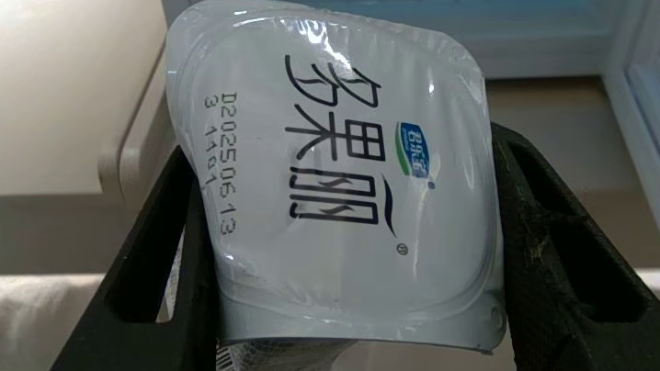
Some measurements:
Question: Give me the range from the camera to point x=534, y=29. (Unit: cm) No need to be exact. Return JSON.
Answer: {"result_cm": 48}

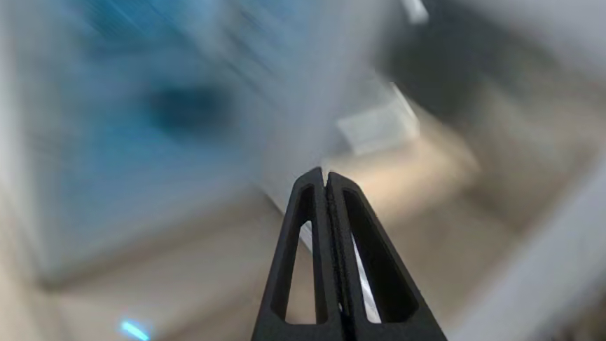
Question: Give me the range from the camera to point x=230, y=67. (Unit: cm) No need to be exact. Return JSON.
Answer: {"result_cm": 65}

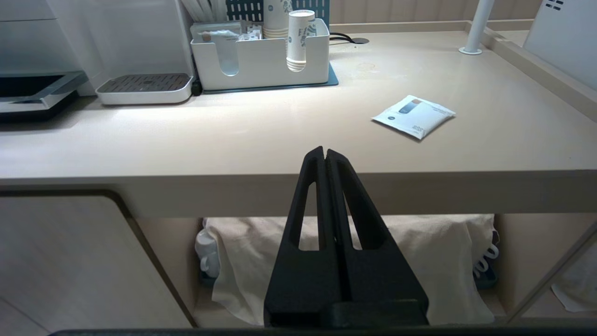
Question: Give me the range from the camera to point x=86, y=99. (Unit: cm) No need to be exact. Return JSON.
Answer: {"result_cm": 66}

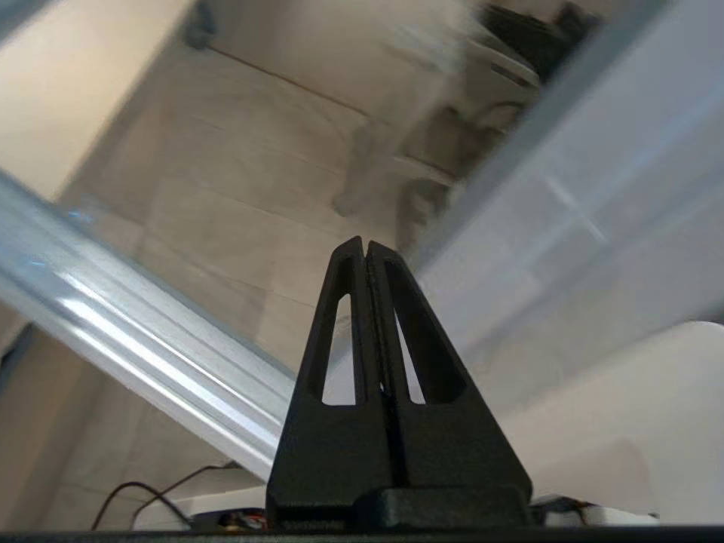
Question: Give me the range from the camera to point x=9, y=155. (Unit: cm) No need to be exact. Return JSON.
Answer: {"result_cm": 39}

